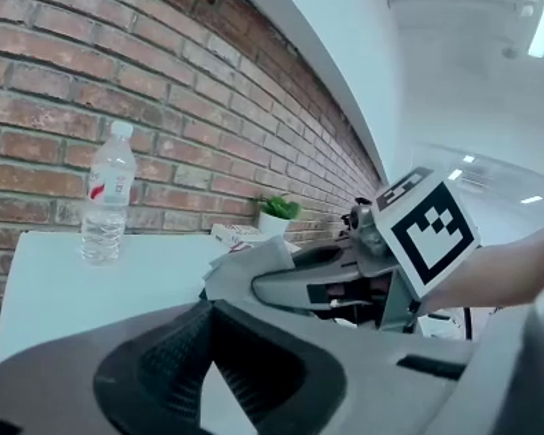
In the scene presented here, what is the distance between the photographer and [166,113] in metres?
0.377

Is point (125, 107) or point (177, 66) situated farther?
point (177, 66)

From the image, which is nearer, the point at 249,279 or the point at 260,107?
the point at 249,279

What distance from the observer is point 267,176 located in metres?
0.748

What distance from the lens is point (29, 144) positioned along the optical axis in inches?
7.05

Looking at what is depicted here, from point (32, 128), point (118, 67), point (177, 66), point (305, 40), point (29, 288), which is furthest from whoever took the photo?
point (305, 40)

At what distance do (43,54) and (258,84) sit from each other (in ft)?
1.848

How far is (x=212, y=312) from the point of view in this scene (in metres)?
0.098

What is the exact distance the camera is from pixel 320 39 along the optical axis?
535mm

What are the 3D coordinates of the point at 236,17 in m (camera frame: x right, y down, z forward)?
(-0.057, -0.554, 0.428)

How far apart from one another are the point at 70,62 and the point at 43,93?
0.077m

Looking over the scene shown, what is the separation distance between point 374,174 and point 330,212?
1.319m

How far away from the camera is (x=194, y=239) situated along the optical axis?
0.525 m

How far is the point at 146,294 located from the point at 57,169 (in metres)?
0.282

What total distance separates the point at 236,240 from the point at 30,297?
0.453 m

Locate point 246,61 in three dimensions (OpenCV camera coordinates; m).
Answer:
(-0.048, -0.451, 0.508)

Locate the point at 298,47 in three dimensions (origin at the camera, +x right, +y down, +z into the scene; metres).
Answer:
(0.127, -0.571, 0.600)

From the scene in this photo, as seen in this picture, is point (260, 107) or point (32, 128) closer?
point (32, 128)

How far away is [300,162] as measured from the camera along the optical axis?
0.913 meters

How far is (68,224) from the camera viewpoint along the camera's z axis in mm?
275

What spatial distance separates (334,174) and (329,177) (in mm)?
84

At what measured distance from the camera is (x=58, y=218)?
0.257 metres

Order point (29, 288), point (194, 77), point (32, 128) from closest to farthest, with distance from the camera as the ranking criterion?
point (29, 288) < point (32, 128) < point (194, 77)
